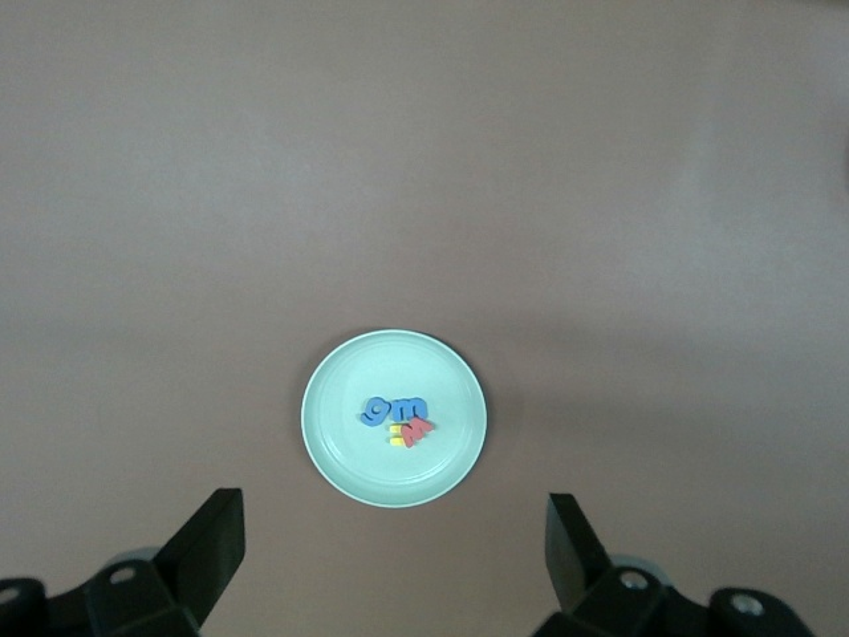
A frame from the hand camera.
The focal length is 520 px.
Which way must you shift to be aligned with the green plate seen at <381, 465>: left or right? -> left
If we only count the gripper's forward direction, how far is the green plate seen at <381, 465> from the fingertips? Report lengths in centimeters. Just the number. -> 40.7
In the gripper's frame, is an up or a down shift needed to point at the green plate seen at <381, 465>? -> down
